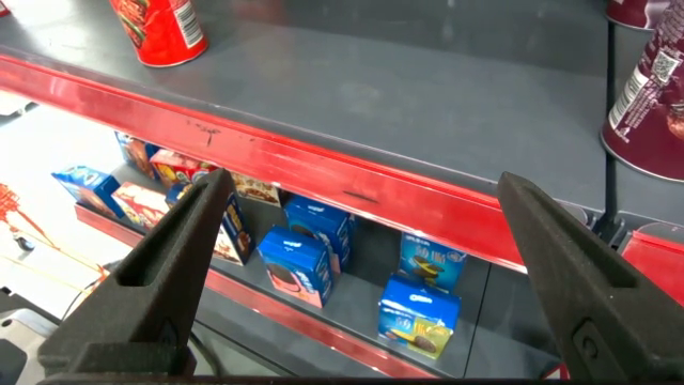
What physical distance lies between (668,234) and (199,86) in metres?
0.338

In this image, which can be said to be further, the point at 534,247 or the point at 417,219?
the point at 417,219

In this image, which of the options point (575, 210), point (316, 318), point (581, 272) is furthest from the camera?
point (316, 318)

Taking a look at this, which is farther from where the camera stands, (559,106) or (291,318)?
(291,318)

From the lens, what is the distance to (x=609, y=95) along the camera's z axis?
260 mm

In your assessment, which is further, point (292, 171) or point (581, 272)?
point (292, 171)

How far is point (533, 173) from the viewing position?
0.214 metres

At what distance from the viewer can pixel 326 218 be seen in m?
0.547

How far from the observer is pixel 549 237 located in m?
0.090

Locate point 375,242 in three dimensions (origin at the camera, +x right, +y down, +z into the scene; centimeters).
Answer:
(7.1, 9.3, 66.4)

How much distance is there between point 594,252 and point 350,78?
24.5cm

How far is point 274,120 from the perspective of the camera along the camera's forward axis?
0.879 ft

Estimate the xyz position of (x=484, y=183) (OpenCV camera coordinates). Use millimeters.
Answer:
(90, -6, 214)

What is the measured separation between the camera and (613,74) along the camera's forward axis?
0.900 feet

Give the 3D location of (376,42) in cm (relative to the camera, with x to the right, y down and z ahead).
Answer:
(3.7, -14.3, 33.2)

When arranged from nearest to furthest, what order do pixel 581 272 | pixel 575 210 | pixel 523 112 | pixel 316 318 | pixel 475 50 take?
pixel 581 272
pixel 575 210
pixel 523 112
pixel 475 50
pixel 316 318

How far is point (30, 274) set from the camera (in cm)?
140.8

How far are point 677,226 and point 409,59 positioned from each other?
218 mm

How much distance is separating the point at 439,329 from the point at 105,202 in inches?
27.97

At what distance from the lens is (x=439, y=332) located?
0.458 metres

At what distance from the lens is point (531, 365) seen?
0.518 meters

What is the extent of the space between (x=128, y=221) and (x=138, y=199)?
0.125 metres

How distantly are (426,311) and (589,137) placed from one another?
298 mm
